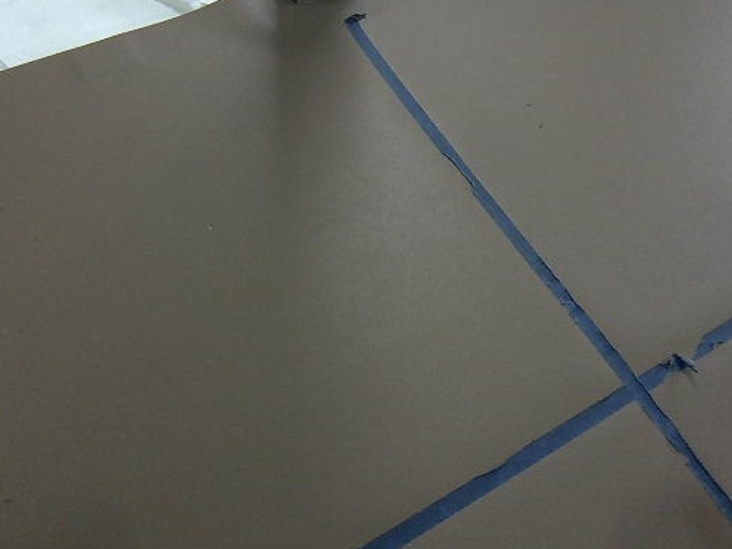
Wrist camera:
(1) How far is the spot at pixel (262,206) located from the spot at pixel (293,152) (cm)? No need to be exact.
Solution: 5 centimeters
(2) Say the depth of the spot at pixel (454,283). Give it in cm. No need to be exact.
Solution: 42 centimeters
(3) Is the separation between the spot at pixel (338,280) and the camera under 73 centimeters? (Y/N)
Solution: Y
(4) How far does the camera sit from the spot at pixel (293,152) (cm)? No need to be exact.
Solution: 47 centimeters
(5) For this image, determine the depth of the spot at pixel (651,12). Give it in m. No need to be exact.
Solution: 0.56 meters
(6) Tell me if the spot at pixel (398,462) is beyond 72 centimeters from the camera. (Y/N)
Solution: N
